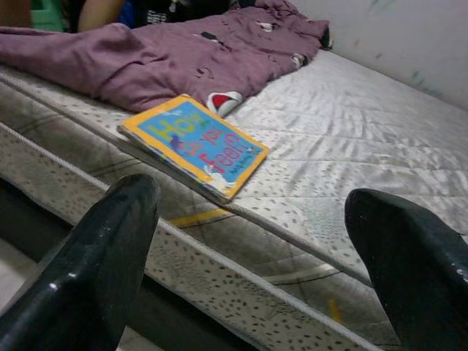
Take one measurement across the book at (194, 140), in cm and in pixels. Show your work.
Physical span ≈ 18.5 cm
Edges: (148, 110), (249, 177)
Span in the image = sqrt((249 - 148)^2 + (177 - 110)^2) = 121 px
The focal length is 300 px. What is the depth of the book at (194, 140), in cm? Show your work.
Distance from the camera = focal length * physical span / span in the image = 300 * 18.5 / 121 = 45.9 cm
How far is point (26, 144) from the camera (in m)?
0.446
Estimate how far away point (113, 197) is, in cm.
7.6
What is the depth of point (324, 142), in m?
0.620
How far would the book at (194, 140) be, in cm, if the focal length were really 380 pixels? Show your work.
Distance from the camera = focal length * physical span / span in the image = 380 * 18.5 / 121 = 58.1 cm
